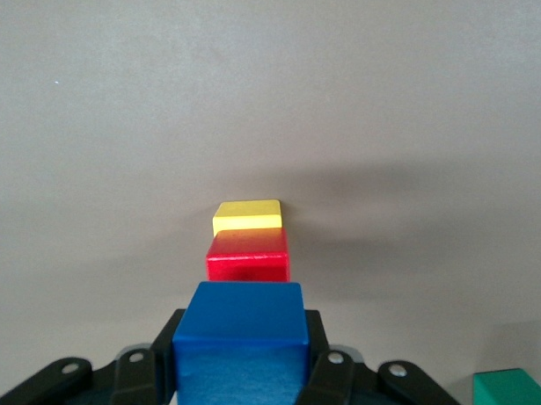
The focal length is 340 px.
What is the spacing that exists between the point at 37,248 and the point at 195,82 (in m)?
0.205

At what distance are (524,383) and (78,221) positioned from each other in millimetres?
440

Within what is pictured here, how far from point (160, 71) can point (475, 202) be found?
28.3cm

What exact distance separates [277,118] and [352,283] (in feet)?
0.531

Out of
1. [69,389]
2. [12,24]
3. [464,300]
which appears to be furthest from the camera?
[464,300]

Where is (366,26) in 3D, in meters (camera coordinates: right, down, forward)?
(0.073, -0.133, 0.257)

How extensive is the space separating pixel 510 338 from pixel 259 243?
286mm

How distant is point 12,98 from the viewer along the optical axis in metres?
0.271

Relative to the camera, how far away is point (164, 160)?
28.2 cm

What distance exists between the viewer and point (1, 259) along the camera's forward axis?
1.001ft

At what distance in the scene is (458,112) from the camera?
0.273m

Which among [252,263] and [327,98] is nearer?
[252,263]

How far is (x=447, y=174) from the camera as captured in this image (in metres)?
0.285

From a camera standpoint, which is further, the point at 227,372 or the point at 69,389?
the point at 227,372

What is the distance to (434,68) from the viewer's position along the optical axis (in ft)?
0.868

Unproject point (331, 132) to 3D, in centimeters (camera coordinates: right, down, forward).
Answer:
(4.9, -5.7, 27.7)

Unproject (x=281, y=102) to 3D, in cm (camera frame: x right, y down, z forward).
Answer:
(0.8, -8.0, 27.1)

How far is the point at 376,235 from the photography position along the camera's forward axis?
299 millimetres

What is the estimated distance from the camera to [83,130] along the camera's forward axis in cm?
27.7

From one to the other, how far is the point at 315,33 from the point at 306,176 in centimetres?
11.0

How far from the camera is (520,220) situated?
295 mm

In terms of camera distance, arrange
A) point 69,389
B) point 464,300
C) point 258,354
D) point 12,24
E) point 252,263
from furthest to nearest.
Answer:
1. point 464,300
2. point 12,24
3. point 252,263
4. point 258,354
5. point 69,389

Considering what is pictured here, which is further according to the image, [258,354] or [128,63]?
[128,63]
